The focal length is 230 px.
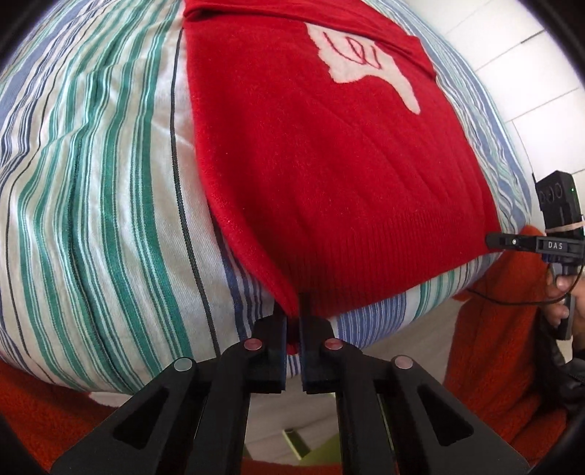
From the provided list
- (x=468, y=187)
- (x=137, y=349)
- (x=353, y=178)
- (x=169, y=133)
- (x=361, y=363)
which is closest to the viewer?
(x=361, y=363)

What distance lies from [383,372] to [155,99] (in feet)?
0.622

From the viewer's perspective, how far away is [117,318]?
0.085 meters

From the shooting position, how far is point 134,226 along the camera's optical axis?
0.309 feet

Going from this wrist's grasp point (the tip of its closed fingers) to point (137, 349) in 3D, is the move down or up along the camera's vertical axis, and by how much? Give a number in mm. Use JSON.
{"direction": "down", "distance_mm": 20}

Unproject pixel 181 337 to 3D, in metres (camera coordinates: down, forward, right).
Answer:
(0.047, 0.097, -0.054)

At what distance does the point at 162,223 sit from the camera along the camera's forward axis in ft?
0.328

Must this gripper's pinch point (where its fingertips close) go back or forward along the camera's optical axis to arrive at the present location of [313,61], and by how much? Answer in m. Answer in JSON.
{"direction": "forward", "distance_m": 0.023}

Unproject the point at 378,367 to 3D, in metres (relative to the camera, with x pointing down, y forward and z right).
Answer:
(0.045, 0.069, 0.033)

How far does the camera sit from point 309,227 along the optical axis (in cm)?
12.4

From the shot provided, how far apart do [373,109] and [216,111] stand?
0.128m

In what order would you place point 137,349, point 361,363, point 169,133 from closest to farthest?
point 361,363 < point 137,349 < point 169,133

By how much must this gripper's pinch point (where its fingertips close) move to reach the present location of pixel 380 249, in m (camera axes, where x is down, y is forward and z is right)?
(-0.031, 0.003, 0.057)

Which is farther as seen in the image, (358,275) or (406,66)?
(406,66)

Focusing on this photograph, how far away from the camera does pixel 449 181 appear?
0.564 feet

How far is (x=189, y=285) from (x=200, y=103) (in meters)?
0.106

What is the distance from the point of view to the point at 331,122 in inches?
5.56

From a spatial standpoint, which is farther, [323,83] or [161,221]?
[323,83]

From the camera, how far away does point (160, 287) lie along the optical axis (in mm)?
95

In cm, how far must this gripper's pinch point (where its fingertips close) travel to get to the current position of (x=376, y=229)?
6.9

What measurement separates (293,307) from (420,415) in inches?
2.92

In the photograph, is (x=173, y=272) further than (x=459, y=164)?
No

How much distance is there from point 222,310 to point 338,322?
0.222ft

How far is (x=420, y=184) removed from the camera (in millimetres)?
155

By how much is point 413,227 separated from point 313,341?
0.111 metres

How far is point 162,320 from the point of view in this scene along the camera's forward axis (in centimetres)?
9.4

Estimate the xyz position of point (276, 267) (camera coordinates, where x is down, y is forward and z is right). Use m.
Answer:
(0.012, 0.111, -0.006)
